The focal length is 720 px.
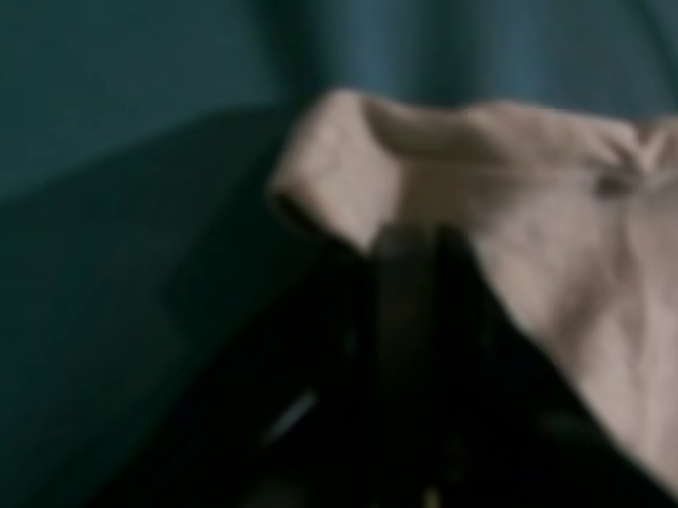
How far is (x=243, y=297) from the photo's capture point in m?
0.109

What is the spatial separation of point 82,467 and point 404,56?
0.077 metres

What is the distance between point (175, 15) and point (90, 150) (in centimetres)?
2.1

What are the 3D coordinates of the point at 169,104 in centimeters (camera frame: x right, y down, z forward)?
(-2.3, -2.0, 10.3)

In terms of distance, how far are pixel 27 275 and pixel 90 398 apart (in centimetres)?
1.9

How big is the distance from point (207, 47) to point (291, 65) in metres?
0.012

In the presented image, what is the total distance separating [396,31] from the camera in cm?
10.8

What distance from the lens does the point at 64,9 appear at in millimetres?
99

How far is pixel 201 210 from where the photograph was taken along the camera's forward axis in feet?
0.349

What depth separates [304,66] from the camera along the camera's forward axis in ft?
0.352

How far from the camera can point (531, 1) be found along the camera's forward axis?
11.1 cm

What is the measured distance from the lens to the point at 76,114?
10.0 cm

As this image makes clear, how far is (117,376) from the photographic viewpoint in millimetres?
106

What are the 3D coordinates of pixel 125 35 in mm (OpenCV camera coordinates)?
(-28, -28, 101)

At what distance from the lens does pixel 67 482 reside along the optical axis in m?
0.107

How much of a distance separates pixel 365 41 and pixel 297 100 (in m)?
0.013

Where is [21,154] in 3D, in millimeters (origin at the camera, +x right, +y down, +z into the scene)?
(-41, -12, 99)
